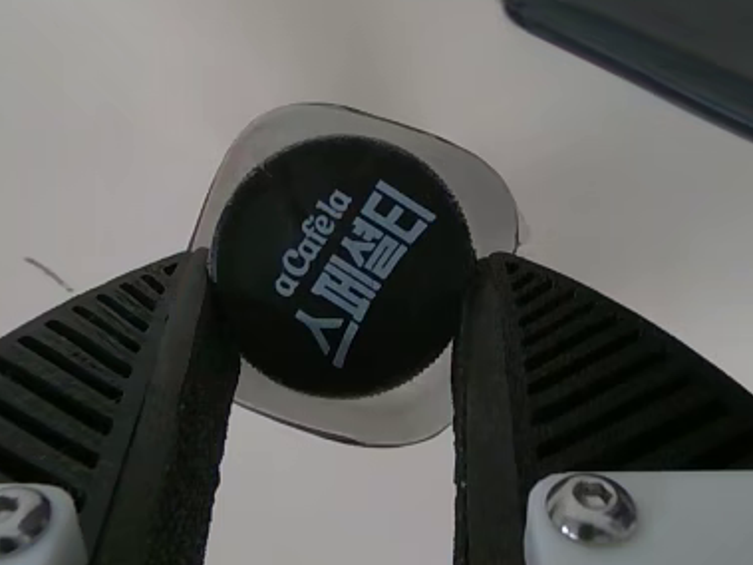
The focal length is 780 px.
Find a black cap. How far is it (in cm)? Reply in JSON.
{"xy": [344, 249], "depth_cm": 10.9}
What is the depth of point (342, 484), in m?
0.31
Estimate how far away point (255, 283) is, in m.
0.11
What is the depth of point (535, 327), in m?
0.10
